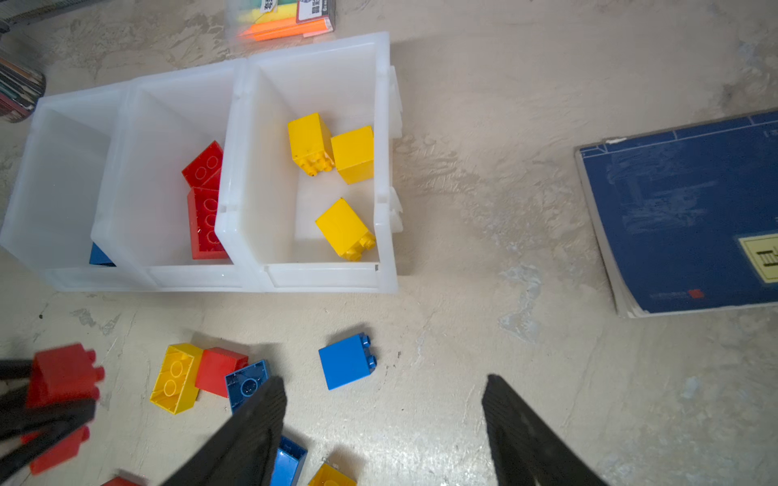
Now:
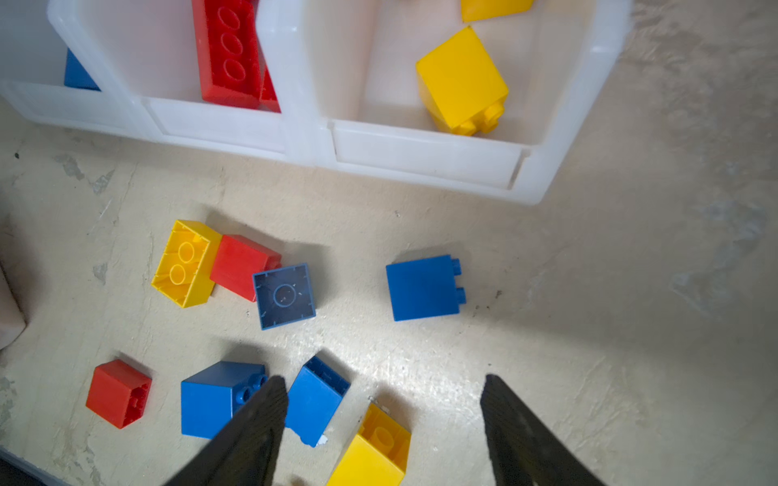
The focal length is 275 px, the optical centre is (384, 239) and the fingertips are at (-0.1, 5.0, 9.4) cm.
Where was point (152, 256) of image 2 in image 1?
[149, 378]
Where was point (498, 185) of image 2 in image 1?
[372, 286]
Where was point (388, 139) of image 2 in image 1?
[301, 271]
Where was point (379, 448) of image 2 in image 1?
out of view
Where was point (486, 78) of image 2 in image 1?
[355, 225]
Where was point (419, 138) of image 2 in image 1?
[319, 267]
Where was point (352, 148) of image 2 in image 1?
[282, 278]
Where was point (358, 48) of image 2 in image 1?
[284, 213]
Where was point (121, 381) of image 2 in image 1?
out of view
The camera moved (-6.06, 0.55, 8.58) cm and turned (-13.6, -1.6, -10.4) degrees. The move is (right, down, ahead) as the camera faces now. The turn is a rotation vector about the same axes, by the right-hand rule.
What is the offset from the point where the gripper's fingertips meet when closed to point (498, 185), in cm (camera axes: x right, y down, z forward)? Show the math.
Match in image 1: (372, 286)
Lens distortion: small
Corrected for the turn = (372, 286) rotated by (13.6, 1.6, 10.4) degrees = (377, 218)
Parallax in x = 377 - 498 = -121 px
Pixels from centre = 377 - 384 = -7 px
Depth = (focal length · move right - pixels from centre · move ahead) / parallax = (275 · (-6.06) - (-7) · 8.58) / (-121) = (-1666.5 - (-60.06)) / (-121) = -1606.44 / (-121) = 13.3 cm
Right of the camera ≈ 5.5 cm
Down from the camera ≈ -2.4 cm
From the fingertips = (right, down, depth) - fingertips = (5.5, -2.4, 13.3) - (-0.1, 5.0, 9.4) = (5.6, -7.4, 3.9) cm
If I closed now, would that point be between the fingertips? no
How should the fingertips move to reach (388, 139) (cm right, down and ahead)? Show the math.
Match in image 1: (301, 271)
Lens distortion: small
Corrected for the turn = (301, 271) rotated by (13.6, 1.6, 10.4) degrees = (310, 191)
Parallax in x = 310 - 388 = -78 px
Pixels from centre = 310 - 384 = -74 px
Depth = (focal length · move right - pixels from centre · move ahead) / parallax = (275 · (-6.06) - (-74) · 8.58) / (-78) = (-1666.5 - (-634.92)) / (-78) = -1031.58 / (-78) = 13.2 cm
Right of the camera ≈ 0.2 cm
Down from the camera ≈ -4.5 cm
From the fingertips = (right, down, depth) - fingertips = (0.2, -4.5, 13.2) - (-0.1, 5.0, 9.4) = (0.3, -9.5, 3.8) cm
If I closed now, would that point be between the fingertips? no
